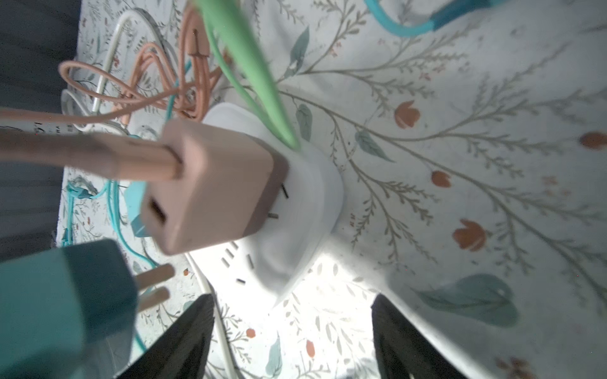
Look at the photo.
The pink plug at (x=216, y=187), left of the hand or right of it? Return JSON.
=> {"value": "left"}
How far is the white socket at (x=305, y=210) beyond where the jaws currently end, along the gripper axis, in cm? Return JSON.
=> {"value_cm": 1.9}
